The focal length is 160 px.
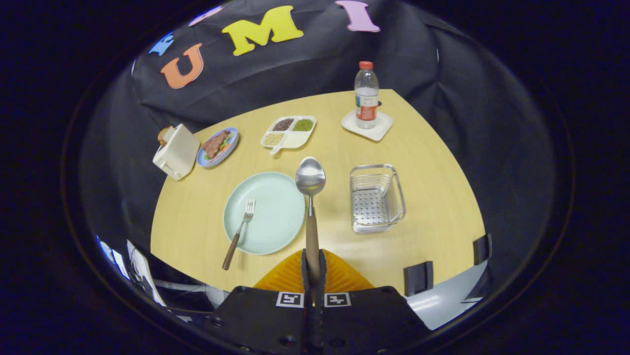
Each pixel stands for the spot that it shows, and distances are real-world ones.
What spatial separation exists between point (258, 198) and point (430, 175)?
0.420 m

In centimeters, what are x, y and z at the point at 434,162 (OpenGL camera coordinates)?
(30.1, 5.7, -33.2)

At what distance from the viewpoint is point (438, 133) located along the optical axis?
740 millimetres

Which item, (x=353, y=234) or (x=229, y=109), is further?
(x=229, y=109)

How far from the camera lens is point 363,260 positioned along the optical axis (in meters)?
0.246

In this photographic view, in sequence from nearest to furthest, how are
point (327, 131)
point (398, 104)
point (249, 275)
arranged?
point (249, 275), point (327, 131), point (398, 104)

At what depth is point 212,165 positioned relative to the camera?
0.449 metres

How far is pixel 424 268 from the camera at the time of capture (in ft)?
0.635

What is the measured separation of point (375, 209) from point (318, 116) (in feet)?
1.370

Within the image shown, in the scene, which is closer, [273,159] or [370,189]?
[370,189]

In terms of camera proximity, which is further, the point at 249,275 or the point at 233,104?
the point at 233,104

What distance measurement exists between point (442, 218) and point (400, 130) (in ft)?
1.028

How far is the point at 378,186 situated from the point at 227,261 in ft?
1.139

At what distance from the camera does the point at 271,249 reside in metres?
0.271

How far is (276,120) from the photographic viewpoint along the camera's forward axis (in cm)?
52.6

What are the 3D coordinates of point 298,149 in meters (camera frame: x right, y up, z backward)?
(-0.061, 0.103, -0.437)

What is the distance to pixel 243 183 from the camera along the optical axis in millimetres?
363

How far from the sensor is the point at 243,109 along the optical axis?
2.356ft

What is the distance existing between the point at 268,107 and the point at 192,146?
0.408m

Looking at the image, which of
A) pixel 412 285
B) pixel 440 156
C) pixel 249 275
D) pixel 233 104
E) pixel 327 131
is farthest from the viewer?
pixel 233 104

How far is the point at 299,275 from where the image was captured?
0.089m

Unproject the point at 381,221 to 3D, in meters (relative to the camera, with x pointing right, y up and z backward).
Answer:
(0.118, -0.087, -0.280)

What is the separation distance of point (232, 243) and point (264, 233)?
0.252ft
